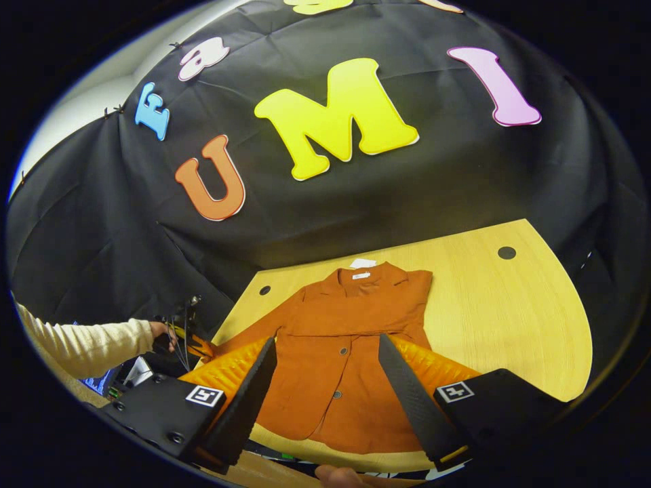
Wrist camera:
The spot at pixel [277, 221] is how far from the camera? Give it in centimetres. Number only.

69.2

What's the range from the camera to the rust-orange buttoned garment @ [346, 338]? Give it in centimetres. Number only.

46.3

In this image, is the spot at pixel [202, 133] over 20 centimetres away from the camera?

yep

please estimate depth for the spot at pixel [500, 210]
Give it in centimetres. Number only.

49.4

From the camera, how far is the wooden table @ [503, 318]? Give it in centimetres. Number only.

30.8

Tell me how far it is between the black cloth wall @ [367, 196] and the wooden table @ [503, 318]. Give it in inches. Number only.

18.7

